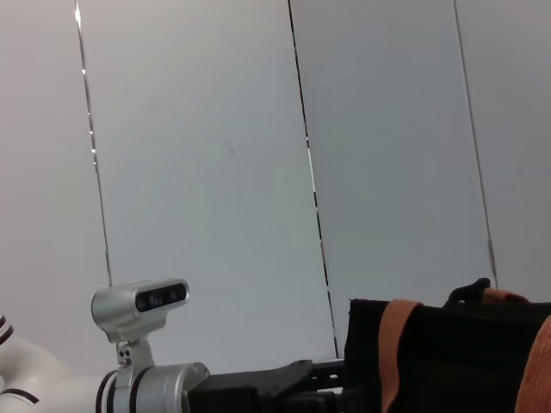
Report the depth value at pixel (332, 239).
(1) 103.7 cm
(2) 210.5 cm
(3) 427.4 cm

(1) 103.7 cm

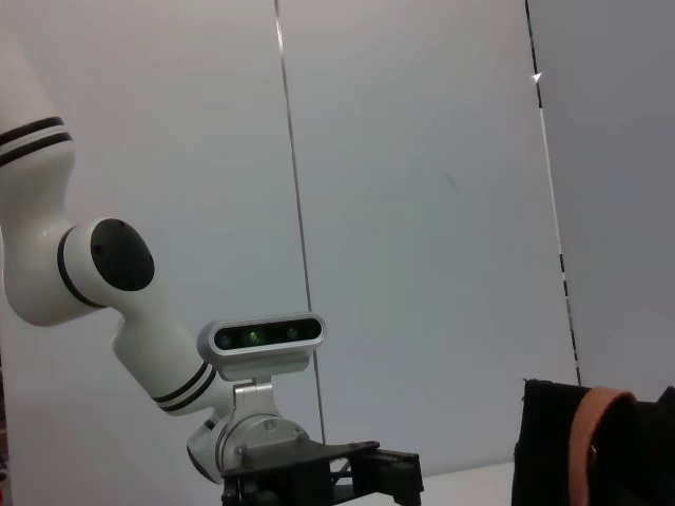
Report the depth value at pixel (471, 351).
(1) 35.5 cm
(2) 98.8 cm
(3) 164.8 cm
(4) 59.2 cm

(2) 98.8 cm

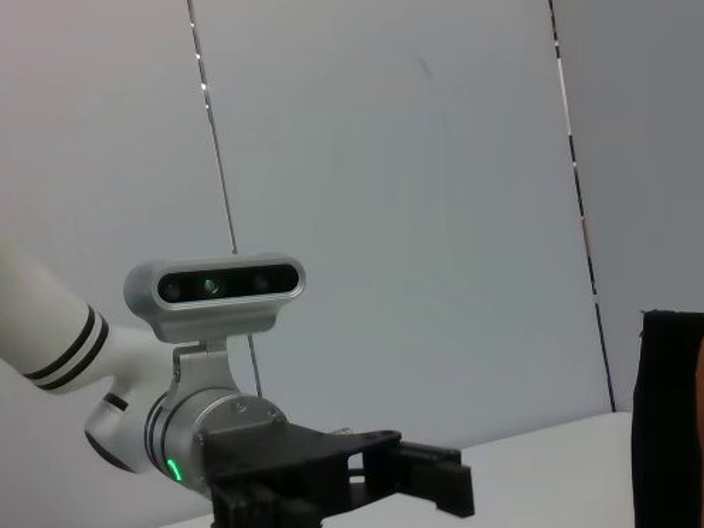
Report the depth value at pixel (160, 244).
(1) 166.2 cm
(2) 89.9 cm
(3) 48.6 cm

(2) 89.9 cm

